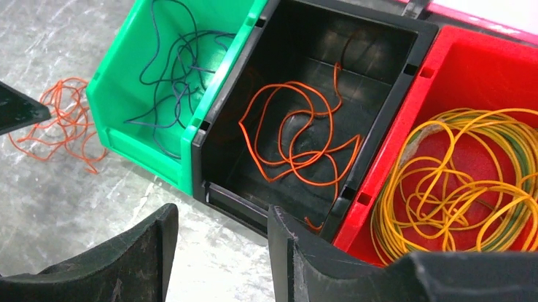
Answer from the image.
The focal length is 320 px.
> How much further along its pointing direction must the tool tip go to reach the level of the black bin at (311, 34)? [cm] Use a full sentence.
The along-axis distance from the fingertips to the black bin at (311, 34) works out to 17.7 centimeters.
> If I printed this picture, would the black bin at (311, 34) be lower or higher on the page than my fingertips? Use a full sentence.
In the picture, the black bin at (311, 34) appears higher than the fingertips.
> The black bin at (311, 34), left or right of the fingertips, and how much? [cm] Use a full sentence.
The TCP must translate sideways to align with the black bin at (311, 34), by 6.9 centimeters right.
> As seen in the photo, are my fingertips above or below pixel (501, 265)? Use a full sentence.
In the photo, the fingertips are above pixel (501, 265).
